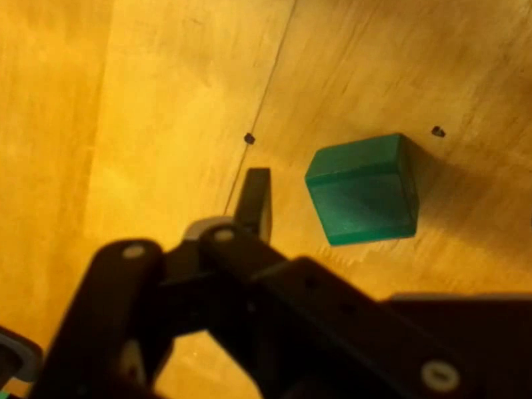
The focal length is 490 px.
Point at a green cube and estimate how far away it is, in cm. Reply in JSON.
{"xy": [359, 178], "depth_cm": 19.5}
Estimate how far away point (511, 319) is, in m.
0.091
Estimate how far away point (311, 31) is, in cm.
20.7
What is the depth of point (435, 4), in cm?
19.1
